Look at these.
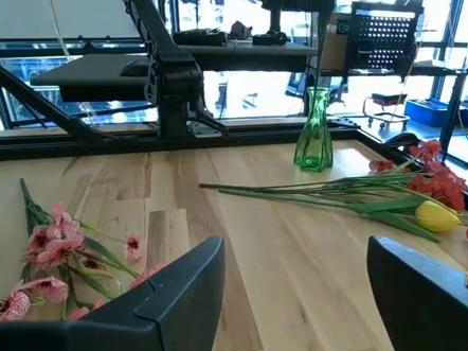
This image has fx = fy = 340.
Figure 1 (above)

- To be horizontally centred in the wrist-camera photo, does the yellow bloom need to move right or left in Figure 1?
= left
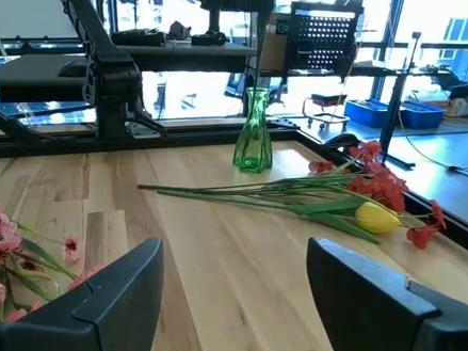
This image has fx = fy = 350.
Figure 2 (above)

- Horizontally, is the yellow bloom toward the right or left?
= right
